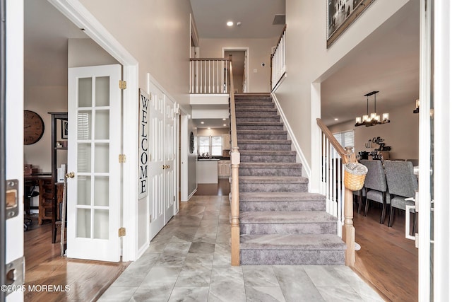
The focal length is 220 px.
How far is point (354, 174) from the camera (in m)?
2.303
